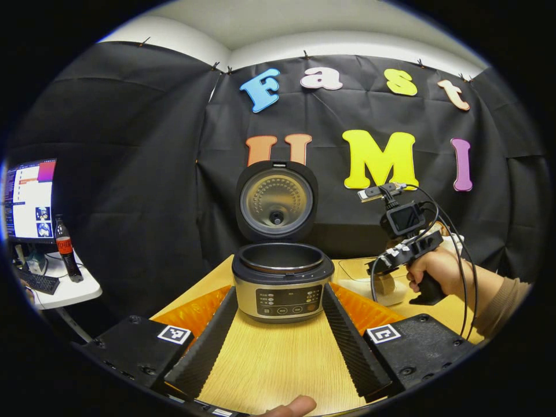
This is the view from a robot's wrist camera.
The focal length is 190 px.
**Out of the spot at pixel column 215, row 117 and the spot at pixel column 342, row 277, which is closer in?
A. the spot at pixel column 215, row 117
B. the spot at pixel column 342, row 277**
B.

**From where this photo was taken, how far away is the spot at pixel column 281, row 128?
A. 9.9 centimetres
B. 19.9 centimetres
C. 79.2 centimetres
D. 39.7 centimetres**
C.

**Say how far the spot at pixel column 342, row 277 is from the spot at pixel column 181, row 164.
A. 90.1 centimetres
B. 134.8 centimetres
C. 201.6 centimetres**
A.

